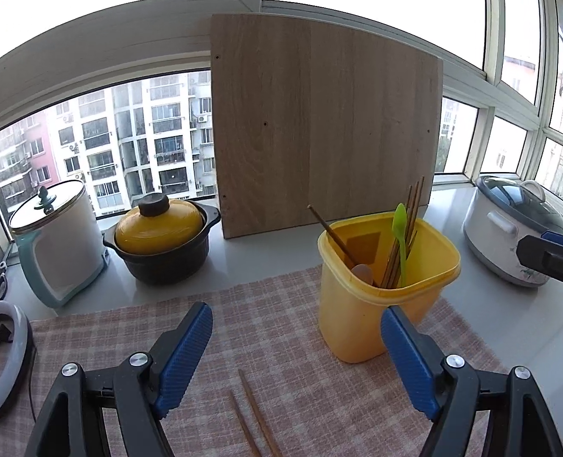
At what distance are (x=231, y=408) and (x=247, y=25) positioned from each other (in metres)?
0.536

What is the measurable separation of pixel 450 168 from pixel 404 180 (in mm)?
443

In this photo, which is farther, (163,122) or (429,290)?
(163,122)

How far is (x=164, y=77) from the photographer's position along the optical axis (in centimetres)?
41.0

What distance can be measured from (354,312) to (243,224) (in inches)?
12.24

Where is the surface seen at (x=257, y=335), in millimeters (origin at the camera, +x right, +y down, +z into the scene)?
(-31, 135, 311)

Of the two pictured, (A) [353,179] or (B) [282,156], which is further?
(A) [353,179]

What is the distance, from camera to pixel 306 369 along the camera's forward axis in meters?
0.270

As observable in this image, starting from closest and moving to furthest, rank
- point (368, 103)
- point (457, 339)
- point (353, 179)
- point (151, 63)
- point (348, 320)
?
point (348, 320) → point (457, 339) → point (151, 63) → point (368, 103) → point (353, 179)

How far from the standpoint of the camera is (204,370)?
0.264 metres

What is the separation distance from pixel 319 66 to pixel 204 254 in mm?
381

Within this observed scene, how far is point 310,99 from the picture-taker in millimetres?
427

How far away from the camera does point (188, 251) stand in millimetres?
354

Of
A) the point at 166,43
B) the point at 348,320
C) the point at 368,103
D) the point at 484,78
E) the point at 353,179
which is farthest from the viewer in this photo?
the point at 484,78

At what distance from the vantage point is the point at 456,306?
338 mm

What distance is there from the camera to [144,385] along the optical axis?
0.061m

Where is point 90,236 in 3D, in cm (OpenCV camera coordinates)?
(-32.6, 1.0, 35.8)

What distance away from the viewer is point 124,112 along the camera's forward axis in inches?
16.54

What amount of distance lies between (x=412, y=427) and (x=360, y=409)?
65 mm

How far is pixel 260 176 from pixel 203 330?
1.251 feet

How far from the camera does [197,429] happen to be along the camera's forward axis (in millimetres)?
200

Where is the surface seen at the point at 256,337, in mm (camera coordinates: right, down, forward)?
(-32, 137, 308)

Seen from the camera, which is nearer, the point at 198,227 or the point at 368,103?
the point at 198,227
